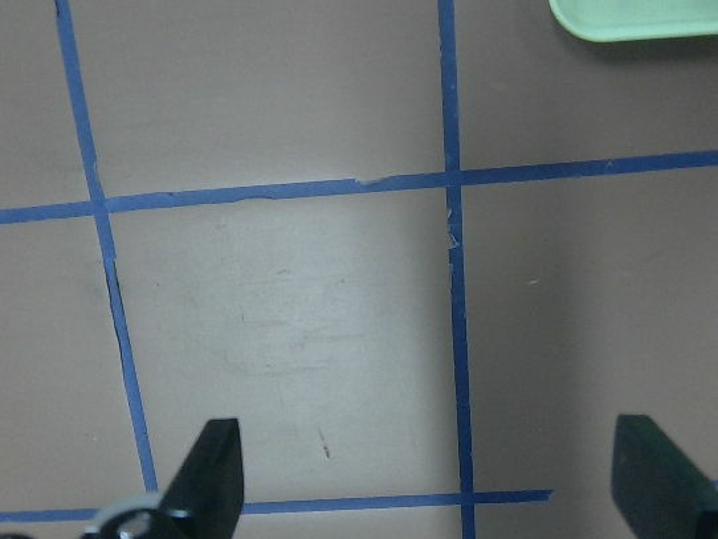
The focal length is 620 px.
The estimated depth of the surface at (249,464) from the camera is 46 centimetres.
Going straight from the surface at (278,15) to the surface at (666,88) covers 25 centimetres.
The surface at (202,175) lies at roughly 42 centimetres from the camera.
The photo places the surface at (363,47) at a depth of 39 centimetres.
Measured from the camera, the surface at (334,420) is 45 centimetres away.
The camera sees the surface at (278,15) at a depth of 39 centimetres.
